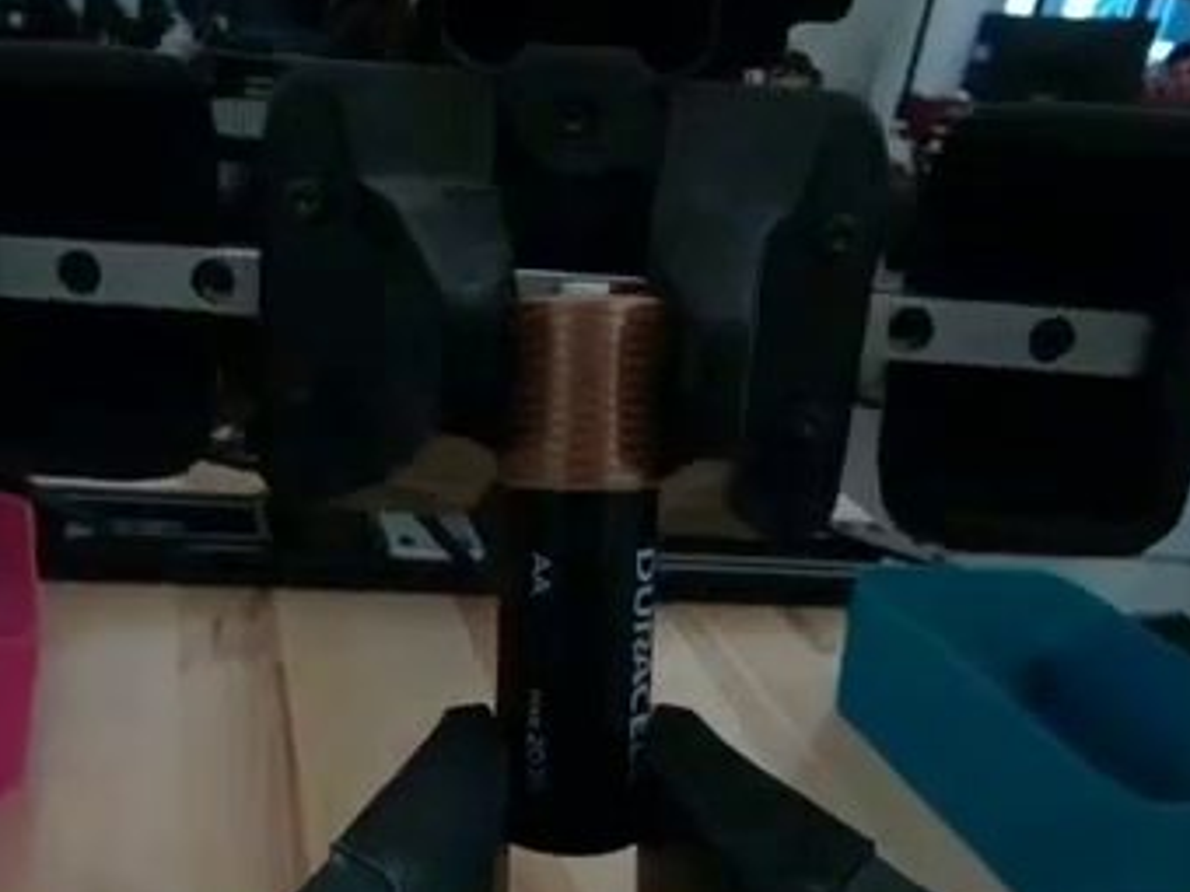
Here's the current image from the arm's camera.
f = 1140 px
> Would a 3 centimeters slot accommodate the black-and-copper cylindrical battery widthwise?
Yes
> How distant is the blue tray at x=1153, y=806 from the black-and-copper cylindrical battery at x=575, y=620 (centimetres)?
36.5 centimeters
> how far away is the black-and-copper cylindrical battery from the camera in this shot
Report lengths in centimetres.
9.8 centimeters
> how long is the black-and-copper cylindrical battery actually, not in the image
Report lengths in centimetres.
4.9 centimeters
